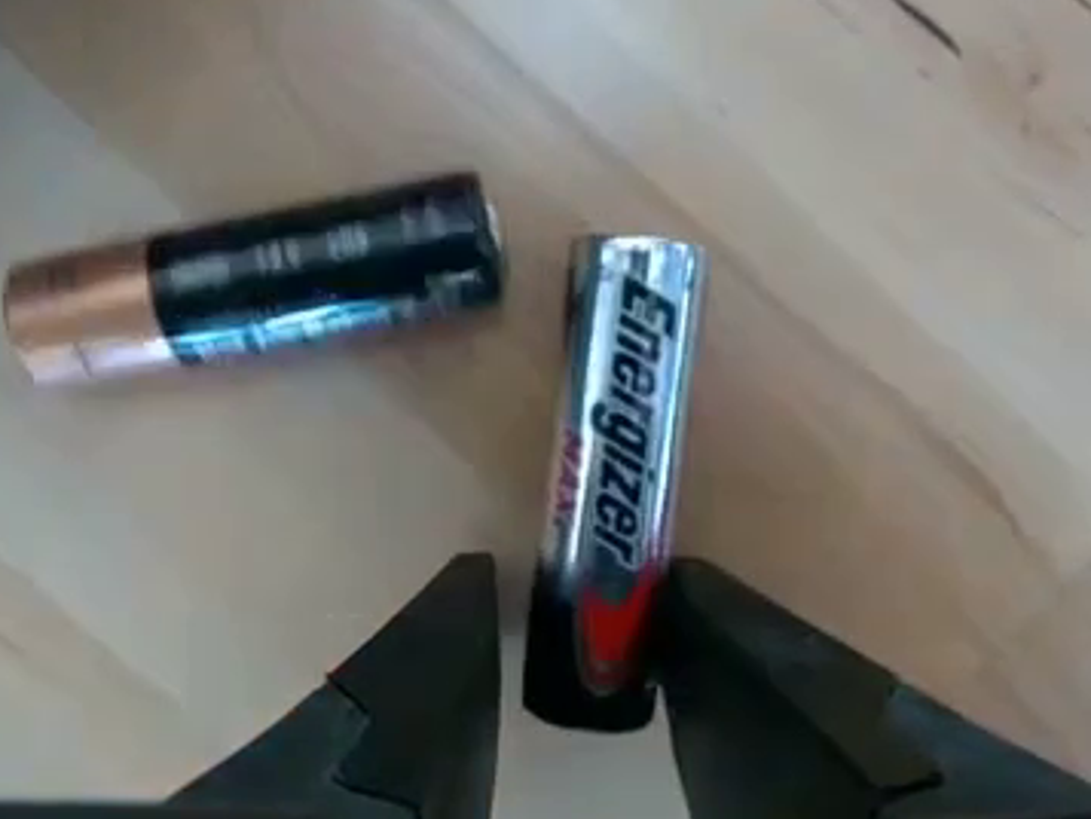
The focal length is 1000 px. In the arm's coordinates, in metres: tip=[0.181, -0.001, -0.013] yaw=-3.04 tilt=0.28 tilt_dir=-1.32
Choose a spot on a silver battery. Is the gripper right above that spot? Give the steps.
Silver battery: at (612, 459)
Going straight down, the gripper lands at: (584, 606)
Error right in the picture: about 0.002 m
Error up in the picture: about 0.017 m
Picture right, in the arm's axes = (cos(yaw), sin(yaw)) = (cos(-3.04), sin(-3.04)) = (-0.995, -0.101)
Picture up, in the arm's axes = (-sin(yaw), cos(yaw)) = (0.101, -0.995)
Move = error right * picture right + error up * picture up = 0.002 * (-0.995, -0.101) + 0.017 * (0.101, -0.995) = (0.000, -0.017) m
Target = tip + move = (0.181, -0.001) + (0.000, -0.017) = (0.181, -0.018) m
Length of the move = sqrt(0.000^2 + (-0.017)^2) = 0.017 m
Lined up (within 0.02 m)? 0.017 < 0.02, so yes
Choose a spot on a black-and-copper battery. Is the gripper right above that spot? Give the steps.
Black-and-copper battery: at (261, 276)
Going straight down, the gripper lands at: (584, 606)
Error right in the picture: about -0.033 m
Error up in the picture: about 0.034 m
Picture right, in the arm's axes = (cos(yaw), sin(yaw)) = (cos(-3.04), sin(-3.04)) = (-0.995, -0.101)
Picture up, in the arm's axes = (-sin(yaw), cos(yaw)) = (0.101, -0.995)
Move = error right * picture right + error up * picture up = -0.033 * (-0.995, -0.101) + 0.034 * (0.101, -0.995) = (0.036, -0.030) m
Target = tip + move = (0.181, -0.001) + (0.036, -0.030) = (0.217, -0.031) m
Length of the move = sqrt(0.036^2 + (-0.030)^2) = 0.047 m
Lined up (within 0.02 m)? 0.047 >= 0.02, so no
